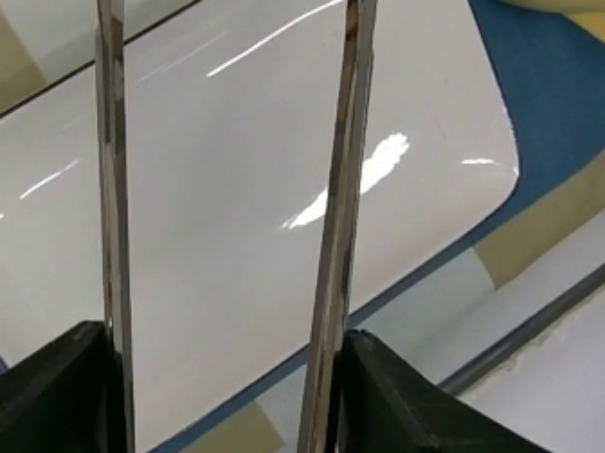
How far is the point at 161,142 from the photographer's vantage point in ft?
0.956

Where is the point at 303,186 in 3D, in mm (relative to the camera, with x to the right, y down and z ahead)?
(0, -18, 324)

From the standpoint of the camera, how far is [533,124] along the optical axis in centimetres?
38.0

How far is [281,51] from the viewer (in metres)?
0.306

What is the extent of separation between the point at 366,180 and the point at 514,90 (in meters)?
0.099

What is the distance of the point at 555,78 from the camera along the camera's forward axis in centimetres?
38.1

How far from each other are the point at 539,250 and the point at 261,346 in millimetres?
171

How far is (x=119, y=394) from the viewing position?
0.466 feet

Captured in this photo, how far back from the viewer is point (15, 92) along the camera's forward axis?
274mm

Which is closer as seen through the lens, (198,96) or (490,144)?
(198,96)

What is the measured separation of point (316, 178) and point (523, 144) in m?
0.122

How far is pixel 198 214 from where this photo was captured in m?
0.306

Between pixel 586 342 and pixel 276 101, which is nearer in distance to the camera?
pixel 276 101

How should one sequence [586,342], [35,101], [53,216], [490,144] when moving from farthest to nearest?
1. [586,342]
2. [490,144]
3. [53,216]
4. [35,101]

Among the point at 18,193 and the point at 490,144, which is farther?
the point at 490,144

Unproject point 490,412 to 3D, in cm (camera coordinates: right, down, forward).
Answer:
(10.6, 10.6, 40.3)

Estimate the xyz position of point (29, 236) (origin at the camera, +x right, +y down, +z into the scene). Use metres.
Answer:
(-0.109, 0.004, 0.276)

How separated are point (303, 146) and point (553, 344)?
200mm

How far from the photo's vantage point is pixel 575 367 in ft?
1.392

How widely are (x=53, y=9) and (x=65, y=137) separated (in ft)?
0.166

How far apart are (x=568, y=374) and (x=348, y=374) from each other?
0.330 meters

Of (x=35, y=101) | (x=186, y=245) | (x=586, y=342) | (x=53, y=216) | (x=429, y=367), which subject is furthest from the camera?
(x=586, y=342)

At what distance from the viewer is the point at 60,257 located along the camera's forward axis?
28.5cm
